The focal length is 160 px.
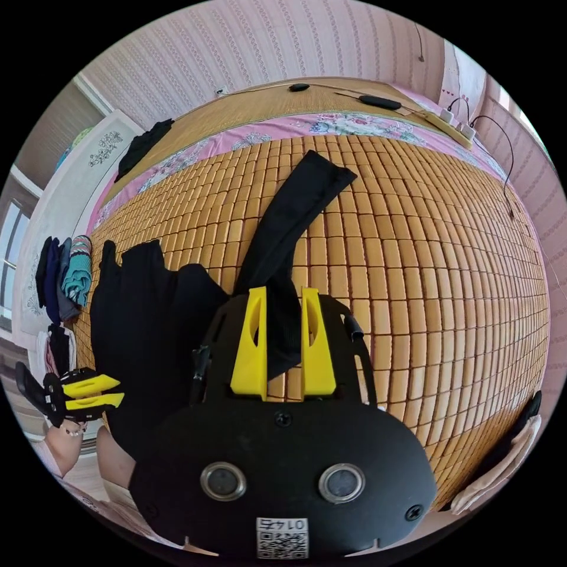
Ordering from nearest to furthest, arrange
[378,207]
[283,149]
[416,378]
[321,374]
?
[321,374]
[416,378]
[378,207]
[283,149]

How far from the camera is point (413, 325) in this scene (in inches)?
7.02

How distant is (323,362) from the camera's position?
0.067 metres

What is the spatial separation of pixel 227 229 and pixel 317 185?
18.1cm

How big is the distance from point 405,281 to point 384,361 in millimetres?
112

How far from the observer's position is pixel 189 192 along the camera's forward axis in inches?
13.92

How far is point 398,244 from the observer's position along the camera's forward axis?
20.8 centimetres

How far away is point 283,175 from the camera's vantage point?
11.45 inches

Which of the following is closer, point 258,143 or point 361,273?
point 361,273

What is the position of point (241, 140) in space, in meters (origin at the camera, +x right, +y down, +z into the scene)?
(-0.129, -0.451, 0.379)

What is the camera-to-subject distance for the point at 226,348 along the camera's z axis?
73 mm

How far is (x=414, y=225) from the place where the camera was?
0.686 ft

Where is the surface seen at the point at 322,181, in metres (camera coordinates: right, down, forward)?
(0.069, -0.192, 0.258)

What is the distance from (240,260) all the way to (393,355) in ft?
0.856

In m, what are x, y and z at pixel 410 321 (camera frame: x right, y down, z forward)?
(0.168, 0.045, 0.180)

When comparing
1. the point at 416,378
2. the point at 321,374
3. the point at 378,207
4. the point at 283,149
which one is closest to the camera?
the point at 321,374

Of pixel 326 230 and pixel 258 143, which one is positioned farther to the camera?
pixel 258 143

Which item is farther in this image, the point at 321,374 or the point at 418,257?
the point at 418,257

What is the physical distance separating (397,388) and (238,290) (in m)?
0.261

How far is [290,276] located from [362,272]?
0.325 feet

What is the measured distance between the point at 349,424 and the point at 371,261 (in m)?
0.216

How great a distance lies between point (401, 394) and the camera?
0.520 ft

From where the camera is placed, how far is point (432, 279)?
185 millimetres
